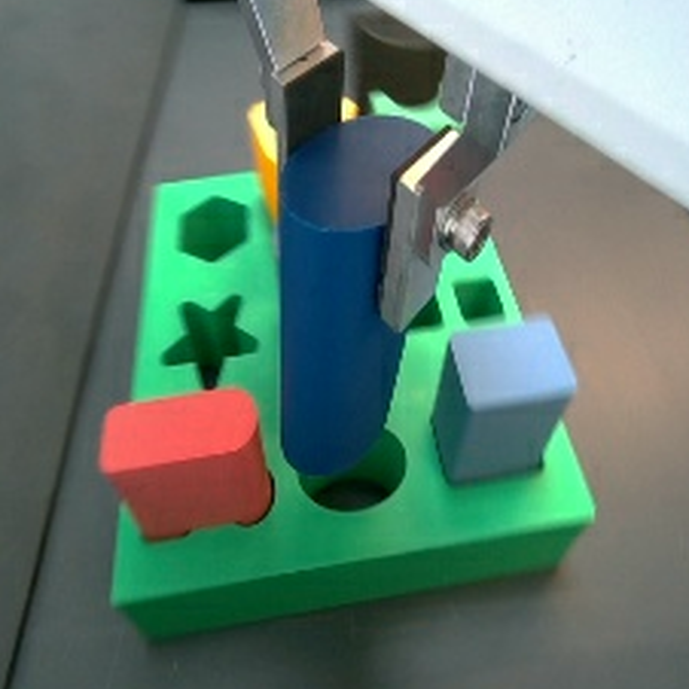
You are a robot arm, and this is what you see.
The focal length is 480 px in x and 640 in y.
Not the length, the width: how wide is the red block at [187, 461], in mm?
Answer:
About 63 mm across.
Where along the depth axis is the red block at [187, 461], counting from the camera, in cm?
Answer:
19.1 cm or so.
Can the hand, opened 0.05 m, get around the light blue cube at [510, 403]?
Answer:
no
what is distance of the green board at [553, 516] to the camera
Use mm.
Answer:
About 227 mm from the camera.
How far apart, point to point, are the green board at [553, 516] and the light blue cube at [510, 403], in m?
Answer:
approx 0.060 m
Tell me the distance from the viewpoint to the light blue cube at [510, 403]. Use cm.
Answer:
20.0 cm from the camera.
